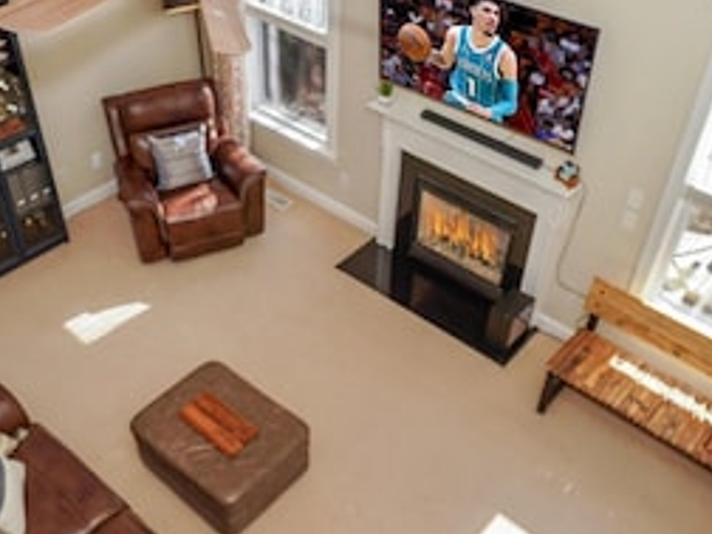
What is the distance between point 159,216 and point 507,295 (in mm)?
2543

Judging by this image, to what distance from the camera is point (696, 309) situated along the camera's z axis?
4.95 metres

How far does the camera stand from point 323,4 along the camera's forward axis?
224 inches

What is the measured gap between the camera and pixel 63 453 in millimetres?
4223

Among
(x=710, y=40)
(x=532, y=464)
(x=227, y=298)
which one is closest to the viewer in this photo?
(x=710, y=40)

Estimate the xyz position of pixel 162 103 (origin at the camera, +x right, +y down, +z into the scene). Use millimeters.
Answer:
(-1461, -1241, 6073)

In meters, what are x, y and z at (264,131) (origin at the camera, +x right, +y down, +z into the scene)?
(-0.76, -1.13, 6.66)

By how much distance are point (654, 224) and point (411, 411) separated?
6.07 ft

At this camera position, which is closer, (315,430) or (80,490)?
(80,490)

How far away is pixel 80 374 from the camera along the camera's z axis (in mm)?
5209

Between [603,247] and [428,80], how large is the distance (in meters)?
1.54

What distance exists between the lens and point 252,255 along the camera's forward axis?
6.16 meters

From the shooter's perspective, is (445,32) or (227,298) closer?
(445,32)

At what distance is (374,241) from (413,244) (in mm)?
410

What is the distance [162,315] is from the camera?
5632 mm

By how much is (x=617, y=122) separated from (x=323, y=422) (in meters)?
2.49

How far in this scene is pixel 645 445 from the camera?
4938 mm

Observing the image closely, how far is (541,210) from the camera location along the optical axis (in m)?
5.09

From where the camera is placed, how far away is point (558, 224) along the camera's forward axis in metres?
5.03

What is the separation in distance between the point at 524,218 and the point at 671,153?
1.08 meters

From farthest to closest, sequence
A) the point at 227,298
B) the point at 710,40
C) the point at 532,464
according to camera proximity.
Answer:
the point at 227,298 → the point at 532,464 → the point at 710,40

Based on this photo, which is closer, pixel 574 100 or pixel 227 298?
pixel 574 100

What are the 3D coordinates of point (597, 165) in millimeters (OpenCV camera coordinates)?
(1441, -609, 4796)
